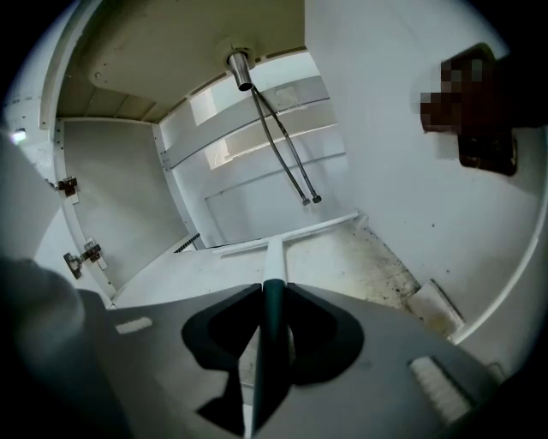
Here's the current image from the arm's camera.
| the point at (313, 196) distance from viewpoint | 35.5 cm |
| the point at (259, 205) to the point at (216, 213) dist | 20.5 cm |
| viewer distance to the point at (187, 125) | 39.9 cm |
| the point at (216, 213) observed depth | 54.8 cm |
